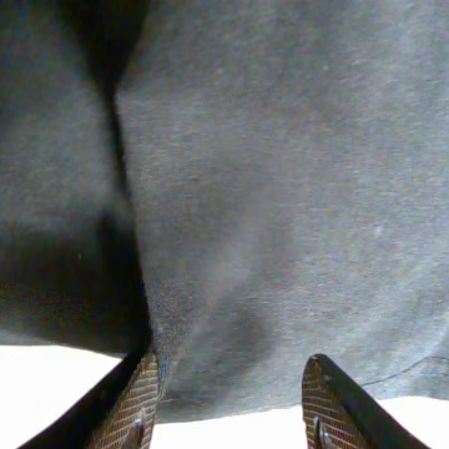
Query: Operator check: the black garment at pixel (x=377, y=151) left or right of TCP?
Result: Right.
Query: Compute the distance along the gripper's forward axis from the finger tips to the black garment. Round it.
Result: 0.03 m.
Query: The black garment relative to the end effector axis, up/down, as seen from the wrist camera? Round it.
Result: Up 0.04 m.
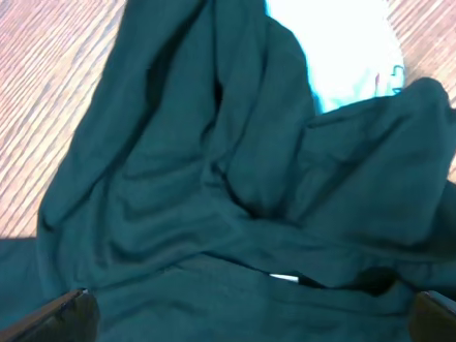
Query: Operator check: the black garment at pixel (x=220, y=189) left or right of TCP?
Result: Left.
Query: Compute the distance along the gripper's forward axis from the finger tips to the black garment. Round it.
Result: 0.20 m.
